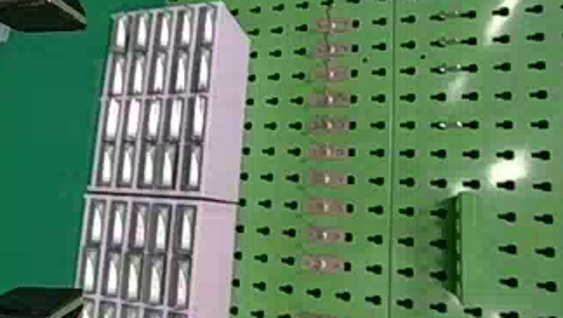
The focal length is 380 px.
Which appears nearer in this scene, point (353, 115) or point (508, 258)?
point (508, 258)

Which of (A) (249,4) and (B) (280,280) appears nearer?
(B) (280,280)

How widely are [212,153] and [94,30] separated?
309mm

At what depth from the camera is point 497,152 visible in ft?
2.061

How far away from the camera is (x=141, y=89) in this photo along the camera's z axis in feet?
2.088

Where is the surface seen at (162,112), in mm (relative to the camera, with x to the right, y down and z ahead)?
(-199, -78, 617)

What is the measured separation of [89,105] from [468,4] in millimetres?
689

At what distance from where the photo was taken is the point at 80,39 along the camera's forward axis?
2.015 feet

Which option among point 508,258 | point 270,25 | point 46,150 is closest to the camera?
point 46,150

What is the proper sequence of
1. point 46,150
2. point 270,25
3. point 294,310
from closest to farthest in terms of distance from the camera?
1. point 46,150
2. point 294,310
3. point 270,25

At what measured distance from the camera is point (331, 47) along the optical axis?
2.390 ft

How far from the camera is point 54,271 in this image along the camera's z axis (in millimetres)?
568

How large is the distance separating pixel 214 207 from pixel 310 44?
0.369 metres

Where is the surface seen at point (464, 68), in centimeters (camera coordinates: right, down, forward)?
(32.0, -15.8, 67.0)

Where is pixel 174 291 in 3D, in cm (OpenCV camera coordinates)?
(-16.1, 19.9, 55.4)

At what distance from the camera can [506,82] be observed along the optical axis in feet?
2.104

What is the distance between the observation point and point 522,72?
63.8 cm

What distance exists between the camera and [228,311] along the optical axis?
68.0 centimetres

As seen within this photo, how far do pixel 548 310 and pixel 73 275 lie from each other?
74.3 centimetres

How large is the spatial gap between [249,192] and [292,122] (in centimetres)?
15.7

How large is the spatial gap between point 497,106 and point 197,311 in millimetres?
589

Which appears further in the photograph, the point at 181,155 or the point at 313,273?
the point at 313,273

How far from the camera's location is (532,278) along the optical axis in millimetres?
585
